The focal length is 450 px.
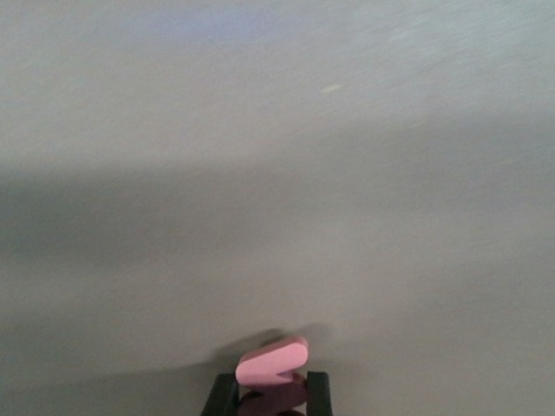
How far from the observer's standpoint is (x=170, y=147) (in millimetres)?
152

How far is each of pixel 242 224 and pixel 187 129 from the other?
3.7cm

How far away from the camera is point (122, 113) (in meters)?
0.149

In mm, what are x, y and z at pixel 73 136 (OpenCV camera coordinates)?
(-66, -23, 150)

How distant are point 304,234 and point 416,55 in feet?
0.233

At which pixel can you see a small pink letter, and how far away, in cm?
(272, 361), 14.9 cm

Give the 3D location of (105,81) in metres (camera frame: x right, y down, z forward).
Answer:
(-0.054, -0.040, 0.147)

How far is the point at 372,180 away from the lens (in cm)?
15.8

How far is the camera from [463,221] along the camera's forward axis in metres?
0.163

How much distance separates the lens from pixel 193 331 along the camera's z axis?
167mm

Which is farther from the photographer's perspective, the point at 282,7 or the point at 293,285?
the point at 293,285

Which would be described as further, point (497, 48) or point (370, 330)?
point (370, 330)

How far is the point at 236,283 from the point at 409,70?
95mm

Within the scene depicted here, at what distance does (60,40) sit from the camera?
0.144 metres

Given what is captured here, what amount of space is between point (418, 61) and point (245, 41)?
0.057 metres

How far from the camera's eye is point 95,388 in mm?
170

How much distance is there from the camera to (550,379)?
0.589ft
